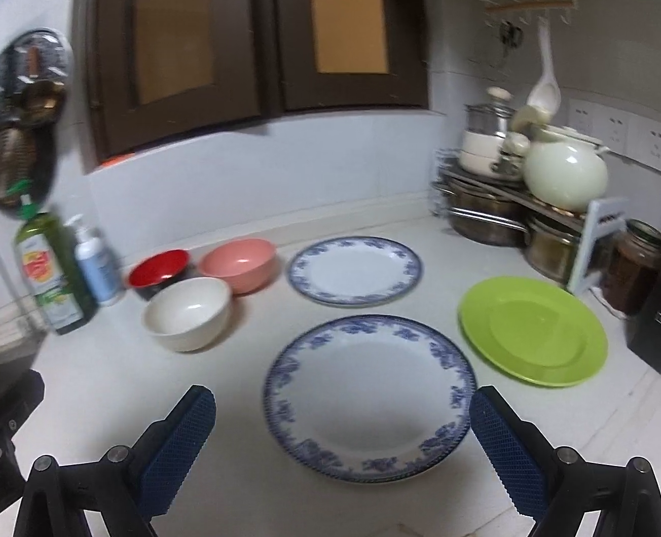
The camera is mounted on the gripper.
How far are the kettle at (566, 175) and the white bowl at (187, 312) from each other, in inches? approx 23.3 inches
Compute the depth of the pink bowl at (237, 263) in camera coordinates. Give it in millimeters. Close to 527 millimeters.
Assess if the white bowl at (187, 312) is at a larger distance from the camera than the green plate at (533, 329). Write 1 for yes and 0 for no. 1
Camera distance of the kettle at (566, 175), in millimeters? About 345 millimeters.
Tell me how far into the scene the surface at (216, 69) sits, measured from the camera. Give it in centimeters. About 42.3 centimeters.
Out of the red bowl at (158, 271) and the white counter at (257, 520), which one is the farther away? Probably the red bowl.
